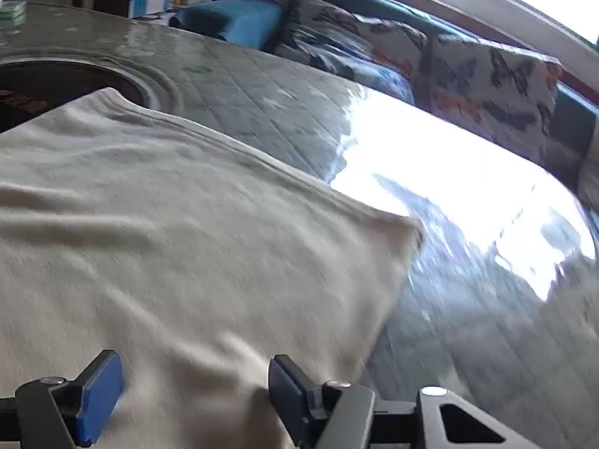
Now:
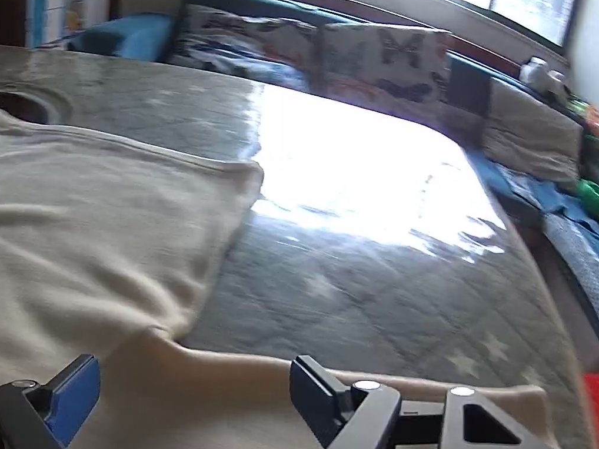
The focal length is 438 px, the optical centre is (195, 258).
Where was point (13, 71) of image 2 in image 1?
[110, 43]
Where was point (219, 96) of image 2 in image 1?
[341, 104]
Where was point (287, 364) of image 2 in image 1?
out of view
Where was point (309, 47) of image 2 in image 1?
[419, 56]
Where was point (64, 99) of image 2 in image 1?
[166, 83]
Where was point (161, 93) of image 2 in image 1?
[278, 93]
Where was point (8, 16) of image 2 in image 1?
out of view
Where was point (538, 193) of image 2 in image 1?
out of view
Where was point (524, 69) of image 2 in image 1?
out of view
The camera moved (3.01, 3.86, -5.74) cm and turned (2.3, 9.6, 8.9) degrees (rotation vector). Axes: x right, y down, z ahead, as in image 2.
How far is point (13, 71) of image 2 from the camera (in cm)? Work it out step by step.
Same point in image 1: (110, 43)
Lens distortion: too large to triangulate
Depth by eye ≈ 54.9 cm
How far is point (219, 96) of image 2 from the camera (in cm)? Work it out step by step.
Same point in image 1: (341, 104)
Lens distortion: too large to triangulate
Depth by eye ≈ 53.0 cm
